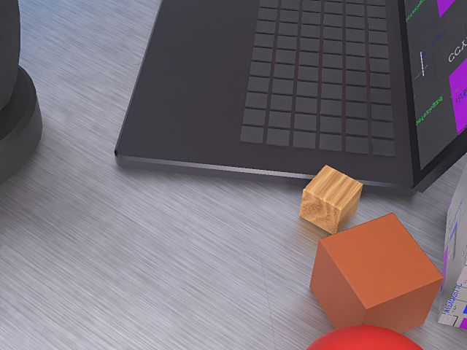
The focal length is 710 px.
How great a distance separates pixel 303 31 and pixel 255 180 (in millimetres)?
168

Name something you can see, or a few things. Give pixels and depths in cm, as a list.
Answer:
- block (374, 276): 39.0 cm

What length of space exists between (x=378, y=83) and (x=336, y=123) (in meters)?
0.061

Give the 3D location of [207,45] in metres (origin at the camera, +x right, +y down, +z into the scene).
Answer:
(-0.021, -0.107, 0.587)

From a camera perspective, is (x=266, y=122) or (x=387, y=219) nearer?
(x=387, y=219)

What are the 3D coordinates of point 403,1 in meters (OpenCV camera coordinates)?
(0.150, -0.153, 0.628)

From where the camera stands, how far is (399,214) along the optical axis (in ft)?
1.597

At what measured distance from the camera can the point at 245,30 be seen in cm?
60.3

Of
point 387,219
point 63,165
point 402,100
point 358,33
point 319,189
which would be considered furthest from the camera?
point 358,33

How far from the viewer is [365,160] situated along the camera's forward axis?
1.654ft

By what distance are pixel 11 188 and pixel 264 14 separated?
266mm

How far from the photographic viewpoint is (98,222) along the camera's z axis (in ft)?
1.551

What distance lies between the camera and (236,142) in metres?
0.512

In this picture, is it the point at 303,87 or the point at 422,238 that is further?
the point at 303,87

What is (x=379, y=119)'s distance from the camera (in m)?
0.533

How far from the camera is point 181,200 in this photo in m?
0.489

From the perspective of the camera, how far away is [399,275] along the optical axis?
0.391m

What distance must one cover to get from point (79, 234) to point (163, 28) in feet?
0.709
